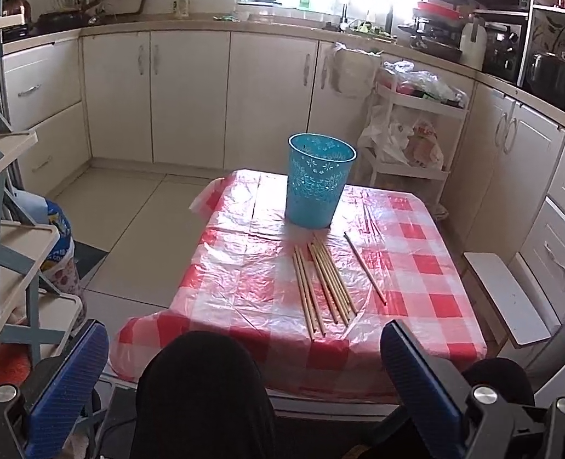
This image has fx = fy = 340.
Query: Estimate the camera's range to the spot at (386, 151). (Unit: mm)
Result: ~1246 millimetres
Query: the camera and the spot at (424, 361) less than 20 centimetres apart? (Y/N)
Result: Y
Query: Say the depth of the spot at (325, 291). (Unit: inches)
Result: ~21.1 inches
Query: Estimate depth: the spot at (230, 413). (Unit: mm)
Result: ~276 millimetres
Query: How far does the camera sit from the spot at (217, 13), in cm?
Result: ~162.0 centimetres
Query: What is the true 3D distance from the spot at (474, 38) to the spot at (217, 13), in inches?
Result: ~54.7 inches
